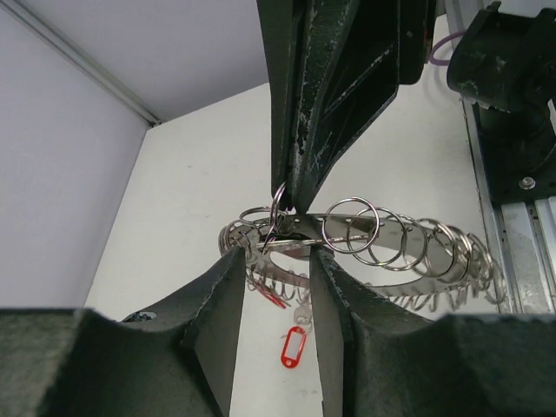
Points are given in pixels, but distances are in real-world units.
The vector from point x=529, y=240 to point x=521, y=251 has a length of 0.014 metres.
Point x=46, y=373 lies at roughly 0.031 metres from the camera.
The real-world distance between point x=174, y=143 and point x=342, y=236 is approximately 0.693 metres.
